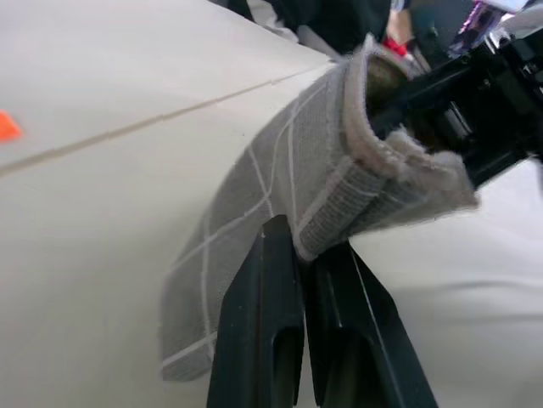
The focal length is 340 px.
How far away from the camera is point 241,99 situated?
35.1 centimetres

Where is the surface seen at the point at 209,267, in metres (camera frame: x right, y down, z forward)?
(-0.022, 0.023, 0.124)

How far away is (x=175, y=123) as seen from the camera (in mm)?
275

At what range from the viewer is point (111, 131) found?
0.798 feet

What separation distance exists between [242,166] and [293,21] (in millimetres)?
795

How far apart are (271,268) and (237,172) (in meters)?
0.080

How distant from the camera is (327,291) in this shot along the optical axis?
0.204 ft

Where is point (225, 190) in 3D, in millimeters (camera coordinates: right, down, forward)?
(-19, -6, 141)

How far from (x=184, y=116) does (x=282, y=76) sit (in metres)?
0.204

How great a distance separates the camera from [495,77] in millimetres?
116

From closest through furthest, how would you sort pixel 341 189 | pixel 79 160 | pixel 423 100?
pixel 341 189
pixel 423 100
pixel 79 160

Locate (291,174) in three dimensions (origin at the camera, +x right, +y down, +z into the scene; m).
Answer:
(0.005, -0.008, 0.085)

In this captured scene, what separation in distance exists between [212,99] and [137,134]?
0.105 meters

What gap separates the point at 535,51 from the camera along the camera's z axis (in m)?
0.112

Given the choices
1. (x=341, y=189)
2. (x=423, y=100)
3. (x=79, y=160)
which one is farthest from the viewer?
(x=79, y=160)

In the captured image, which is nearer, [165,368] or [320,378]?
[320,378]

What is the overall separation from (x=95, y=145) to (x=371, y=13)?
83.6 centimetres

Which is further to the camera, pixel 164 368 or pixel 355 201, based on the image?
pixel 164 368

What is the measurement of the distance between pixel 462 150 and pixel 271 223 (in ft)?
0.269

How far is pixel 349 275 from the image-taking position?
0.210 feet

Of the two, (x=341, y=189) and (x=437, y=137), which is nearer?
(x=341, y=189)

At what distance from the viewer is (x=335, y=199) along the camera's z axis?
6.1cm

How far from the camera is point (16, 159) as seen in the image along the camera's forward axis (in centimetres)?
19.8
